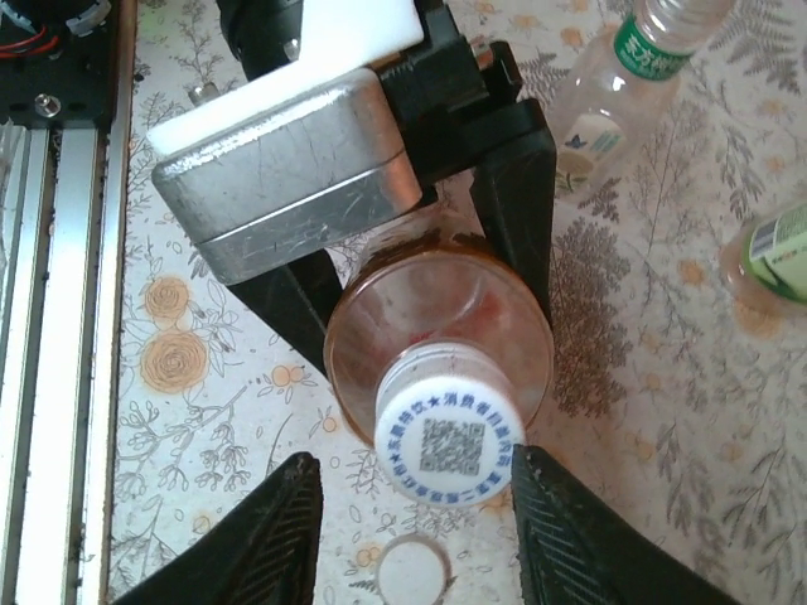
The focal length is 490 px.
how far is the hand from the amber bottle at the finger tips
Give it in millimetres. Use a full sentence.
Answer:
From the end effector fingertips to the amber bottle it is 44 millimeters.
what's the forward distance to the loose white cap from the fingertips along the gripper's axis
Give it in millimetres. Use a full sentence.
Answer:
Ignoring sideways offset, the loose white cap is ahead of the fingertips along the gripper's pointing direction by 110 millimeters.
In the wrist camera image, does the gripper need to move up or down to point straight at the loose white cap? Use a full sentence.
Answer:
The gripper, to aim squarely at the loose white cap, must move in the image down.
